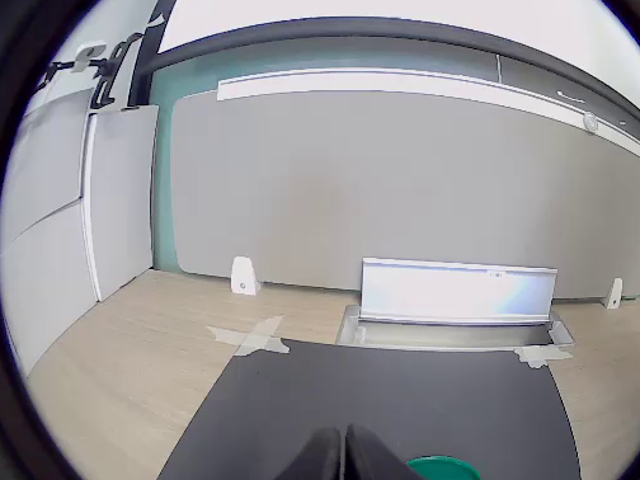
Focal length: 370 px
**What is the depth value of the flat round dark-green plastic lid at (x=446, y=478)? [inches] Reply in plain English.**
In this image, the depth of the flat round dark-green plastic lid at (x=446, y=478) is roughly 8.2 inches.

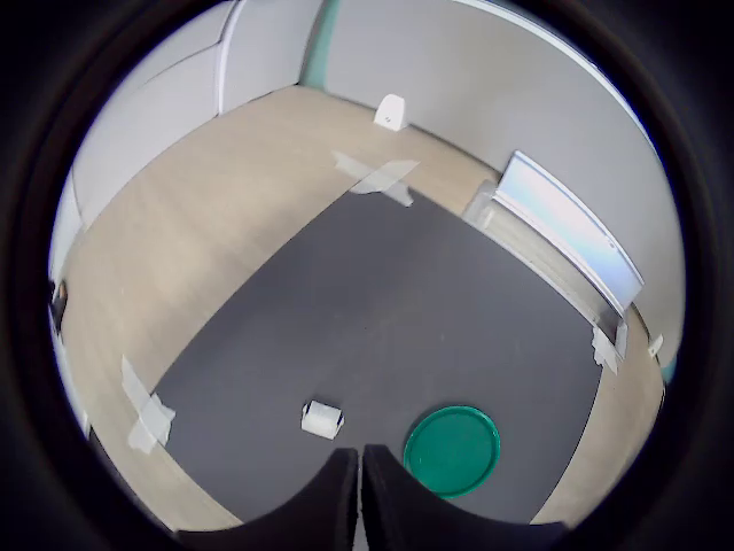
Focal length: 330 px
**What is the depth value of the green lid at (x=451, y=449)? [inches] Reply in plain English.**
In this image, the depth of the green lid at (x=451, y=449) is roughly 8.6 inches.

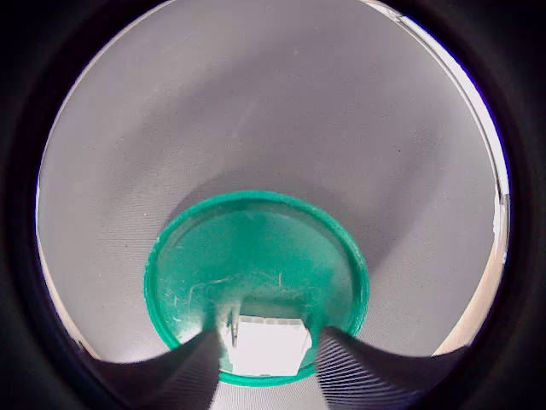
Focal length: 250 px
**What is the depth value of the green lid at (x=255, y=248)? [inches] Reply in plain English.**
In this image, the depth of the green lid at (x=255, y=248) is roughly 3.0 inches.

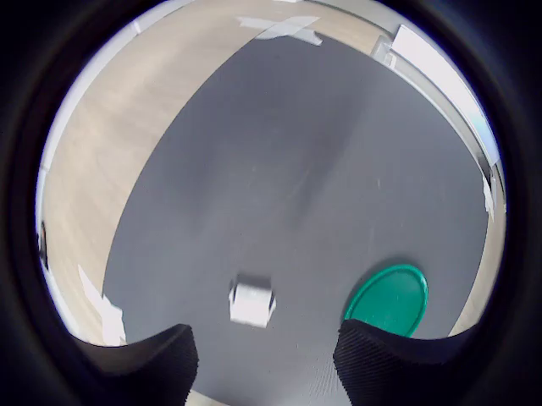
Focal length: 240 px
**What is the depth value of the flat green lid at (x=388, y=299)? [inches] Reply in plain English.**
In this image, the depth of the flat green lid at (x=388, y=299) is roughly 5.8 inches.

